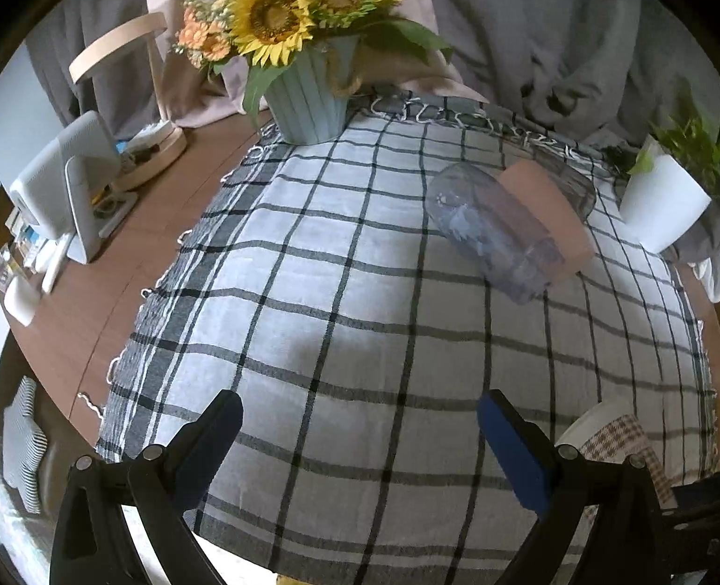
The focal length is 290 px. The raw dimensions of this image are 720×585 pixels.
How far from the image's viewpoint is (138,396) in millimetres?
178

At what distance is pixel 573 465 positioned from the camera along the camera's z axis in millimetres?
52

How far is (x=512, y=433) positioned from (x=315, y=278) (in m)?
0.192

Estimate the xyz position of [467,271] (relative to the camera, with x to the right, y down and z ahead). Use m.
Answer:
(0.094, -0.019, 0.239)

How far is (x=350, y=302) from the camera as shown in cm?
22.4

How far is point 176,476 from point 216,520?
0.465ft

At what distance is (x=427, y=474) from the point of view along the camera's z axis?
0.153 meters

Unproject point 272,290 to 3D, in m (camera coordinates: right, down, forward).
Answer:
(-0.072, -0.002, 0.231)

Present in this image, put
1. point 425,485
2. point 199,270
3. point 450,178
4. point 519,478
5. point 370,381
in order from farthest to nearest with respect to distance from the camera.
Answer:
point 199,270, point 450,178, point 370,381, point 425,485, point 519,478

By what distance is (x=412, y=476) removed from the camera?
153 millimetres

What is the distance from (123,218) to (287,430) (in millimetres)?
405

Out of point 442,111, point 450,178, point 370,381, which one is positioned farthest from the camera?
point 442,111

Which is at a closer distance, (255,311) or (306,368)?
(306,368)

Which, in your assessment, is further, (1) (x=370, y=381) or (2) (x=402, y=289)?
(2) (x=402, y=289)

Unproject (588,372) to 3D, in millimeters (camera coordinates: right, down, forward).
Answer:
(197, 65, 182)

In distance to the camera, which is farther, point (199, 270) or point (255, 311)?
point (199, 270)

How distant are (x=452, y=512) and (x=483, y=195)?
228mm

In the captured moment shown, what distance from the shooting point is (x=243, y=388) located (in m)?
0.186

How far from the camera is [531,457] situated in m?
0.060

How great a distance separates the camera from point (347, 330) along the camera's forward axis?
0.211 meters

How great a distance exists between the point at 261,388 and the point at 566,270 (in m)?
0.272

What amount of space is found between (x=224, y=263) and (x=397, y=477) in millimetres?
229

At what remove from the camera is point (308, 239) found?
26.0 cm
